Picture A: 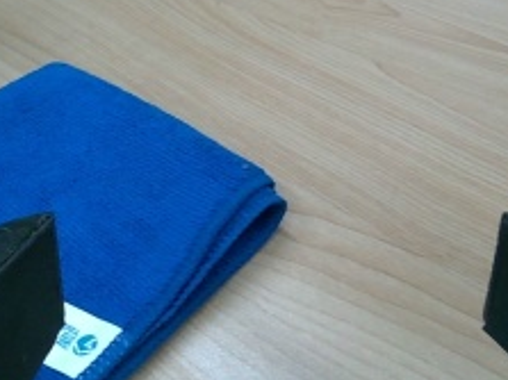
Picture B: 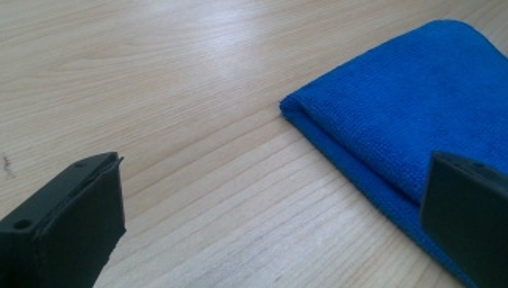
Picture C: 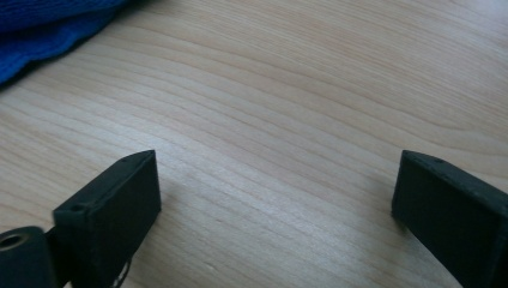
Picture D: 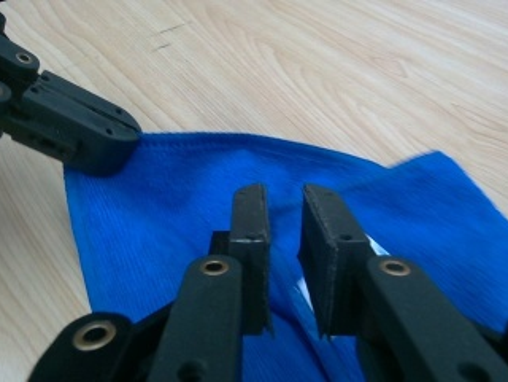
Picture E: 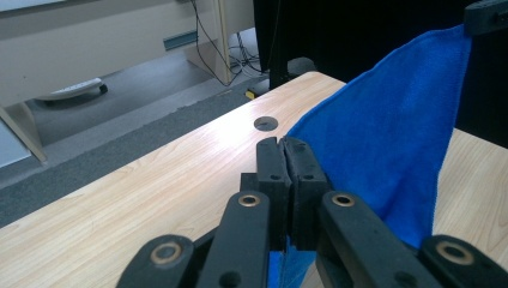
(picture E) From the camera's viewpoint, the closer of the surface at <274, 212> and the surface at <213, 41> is the surface at <274, 212>.
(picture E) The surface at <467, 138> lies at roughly 47.8cm from the camera.
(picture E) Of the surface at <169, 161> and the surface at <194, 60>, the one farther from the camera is the surface at <194, 60>.
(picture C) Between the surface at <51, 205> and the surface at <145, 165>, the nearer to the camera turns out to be the surface at <145, 165>.
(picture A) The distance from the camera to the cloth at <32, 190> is 19.8cm.
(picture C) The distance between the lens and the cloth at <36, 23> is 12.6cm.
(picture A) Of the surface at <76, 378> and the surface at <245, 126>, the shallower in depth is the surface at <76, 378>.
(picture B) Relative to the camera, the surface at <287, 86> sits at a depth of 22.1cm.
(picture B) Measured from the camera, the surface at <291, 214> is 16.4cm away.
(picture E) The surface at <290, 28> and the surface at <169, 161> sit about 131.2cm from each other.
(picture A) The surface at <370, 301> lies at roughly 17.4cm from the camera.
